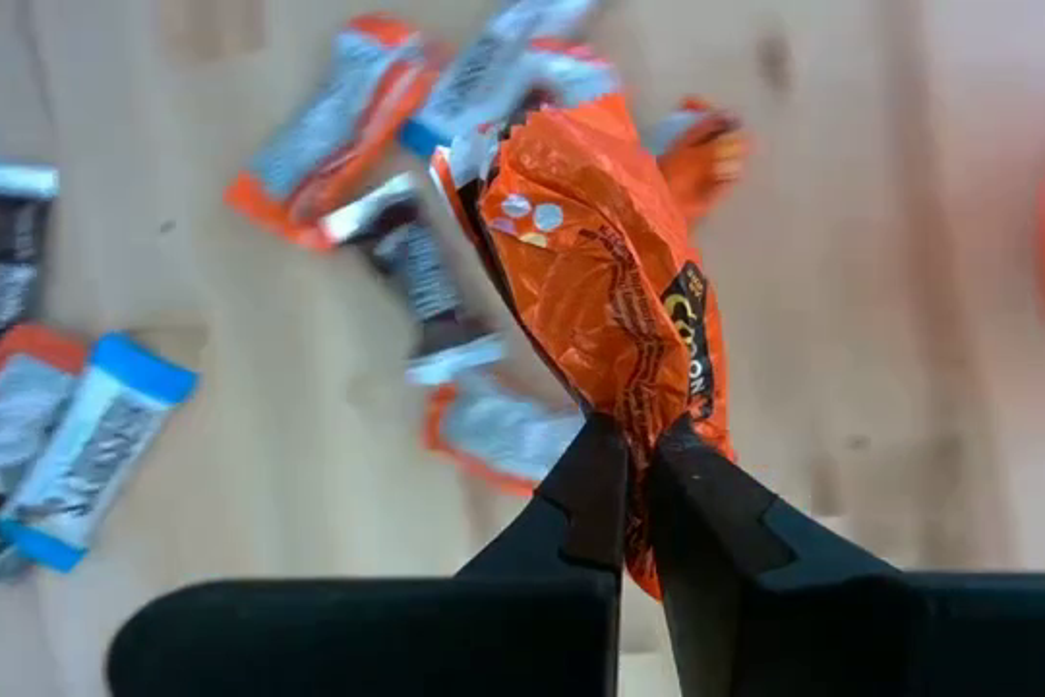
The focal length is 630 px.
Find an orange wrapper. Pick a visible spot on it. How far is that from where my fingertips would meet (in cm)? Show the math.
Where the fingertips would meet: at (651, 453), depth ≈ 10.9 cm
Orange wrapper: at (591, 254), depth ≈ 10.0 cm
Forward = object depth − fingertip depth = 10.0 − 10.9 = -0.9 cm
Right of the fingertips ≈ -1.0 cm
Down from the fingertips ≈ -3.3 cm
Straight-line distance = √(forward² + right² + down²) = √((-0.9)² + (-1.0)² + (-3.3)²) = 3.6 cm
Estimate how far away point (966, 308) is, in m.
0.21
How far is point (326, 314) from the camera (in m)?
0.23
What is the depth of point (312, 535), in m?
0.24
